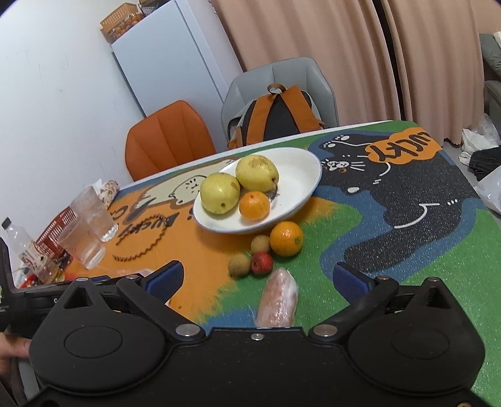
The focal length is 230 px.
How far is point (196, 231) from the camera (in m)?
0.38
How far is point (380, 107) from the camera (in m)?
1.32
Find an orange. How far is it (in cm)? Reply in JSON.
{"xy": [254, 205], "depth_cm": 31.2}
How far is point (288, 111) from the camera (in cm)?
74.7
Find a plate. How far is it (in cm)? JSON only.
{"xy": [301, 175], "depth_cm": 36.0}
